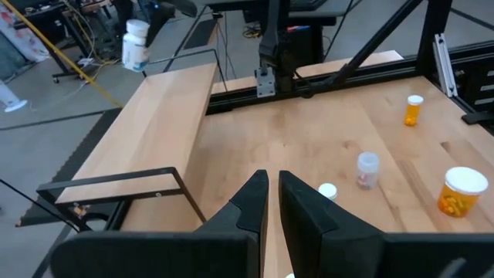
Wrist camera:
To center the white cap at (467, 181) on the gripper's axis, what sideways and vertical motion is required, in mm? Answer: 284 right, 109 down
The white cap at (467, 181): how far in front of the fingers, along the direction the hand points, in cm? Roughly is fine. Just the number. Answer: 20
